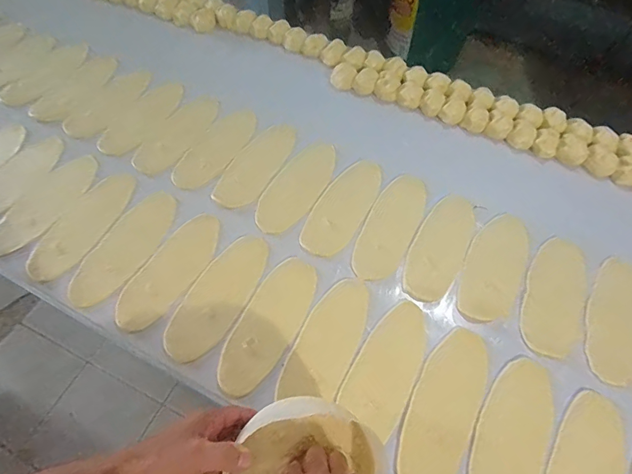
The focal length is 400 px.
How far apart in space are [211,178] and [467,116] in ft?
1.73

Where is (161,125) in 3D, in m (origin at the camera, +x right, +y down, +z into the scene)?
(-0.316, -0.228, 0.817)

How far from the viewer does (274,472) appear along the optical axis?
0.44 meters

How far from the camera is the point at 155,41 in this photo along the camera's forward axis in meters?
1.03

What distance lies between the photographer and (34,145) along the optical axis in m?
0.80

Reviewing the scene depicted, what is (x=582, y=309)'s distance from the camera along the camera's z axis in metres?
0.62

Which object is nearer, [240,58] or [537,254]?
[537,254]

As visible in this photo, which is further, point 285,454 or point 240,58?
point 240,58

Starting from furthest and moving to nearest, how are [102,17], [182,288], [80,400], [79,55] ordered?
[80,400] > [102,17] > [79,55] > [182,288]

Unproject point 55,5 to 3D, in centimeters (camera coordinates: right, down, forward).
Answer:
(-67.0, -59.7, 103.1)

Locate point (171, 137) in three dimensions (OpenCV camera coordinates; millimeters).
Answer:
(-293, -201, 810)

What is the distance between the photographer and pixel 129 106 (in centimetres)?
84.7

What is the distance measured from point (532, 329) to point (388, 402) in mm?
245

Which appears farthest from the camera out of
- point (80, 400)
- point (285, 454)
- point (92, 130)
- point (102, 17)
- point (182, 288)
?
point (80, 400)

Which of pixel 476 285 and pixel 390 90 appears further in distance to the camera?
pixel 390 90

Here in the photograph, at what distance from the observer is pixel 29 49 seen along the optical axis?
3.070 feet

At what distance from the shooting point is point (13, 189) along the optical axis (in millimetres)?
743

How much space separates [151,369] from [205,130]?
0.97 metres

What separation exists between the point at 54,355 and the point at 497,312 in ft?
4.98

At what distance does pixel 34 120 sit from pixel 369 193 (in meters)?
0.71

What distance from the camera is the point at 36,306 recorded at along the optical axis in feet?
4.90

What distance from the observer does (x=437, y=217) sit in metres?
0.71

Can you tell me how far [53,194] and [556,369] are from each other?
88.9cm
